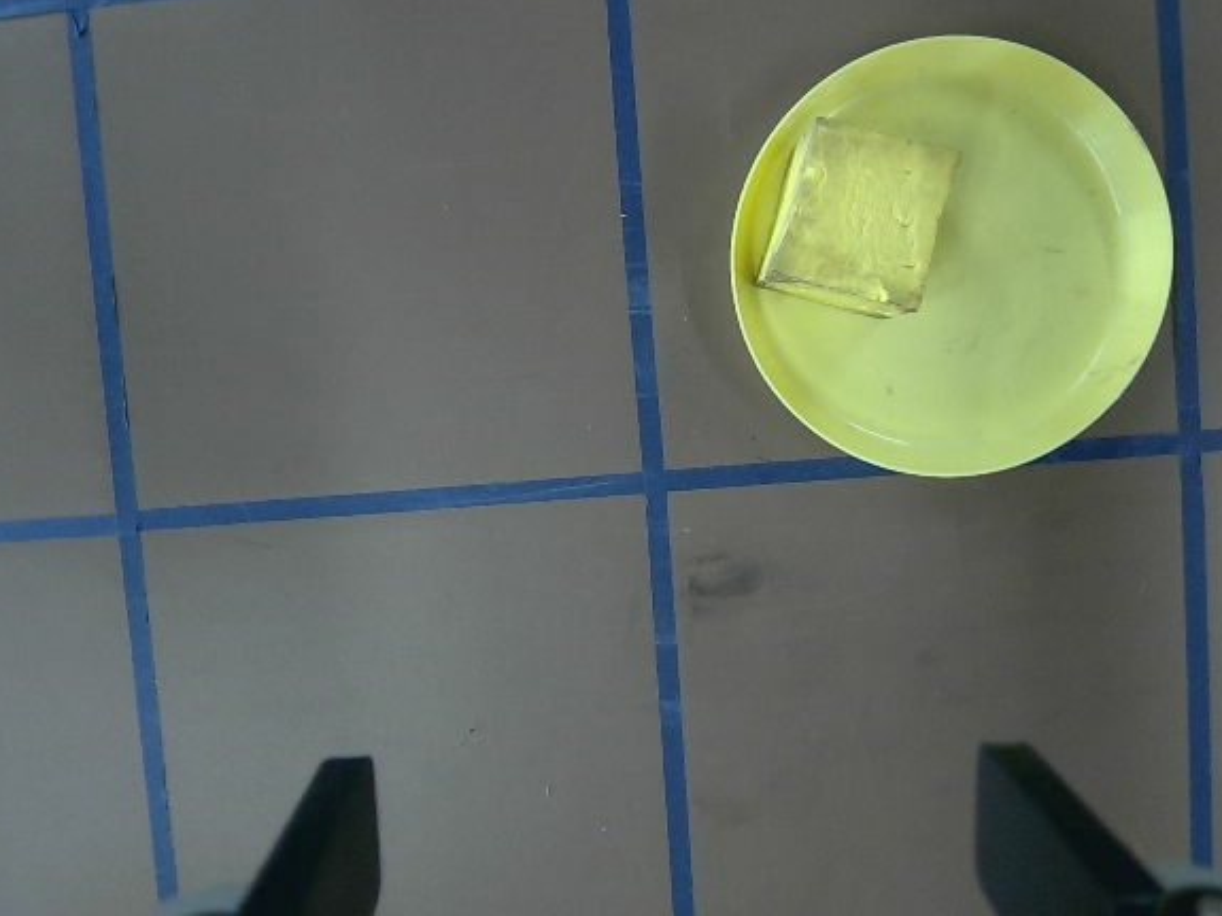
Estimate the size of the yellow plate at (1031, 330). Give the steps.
Physical span ≈ 18.6 cm
Edge pixels: (952, 37), (952, 475)
Apparent span = 475 - 37 = 438 px
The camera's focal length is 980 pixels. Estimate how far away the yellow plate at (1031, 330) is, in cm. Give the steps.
Depth = focal length × physical span / apparent span = 980 × 18.6 / 438 = 41.6 cm
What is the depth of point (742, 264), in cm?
42.9
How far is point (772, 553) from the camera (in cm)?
44.6
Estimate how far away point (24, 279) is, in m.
0.45
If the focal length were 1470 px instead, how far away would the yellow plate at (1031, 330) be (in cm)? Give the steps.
Depth = focal length × physical span / apparent span = 1470 × 18.6 / 438 = 62.4 cm
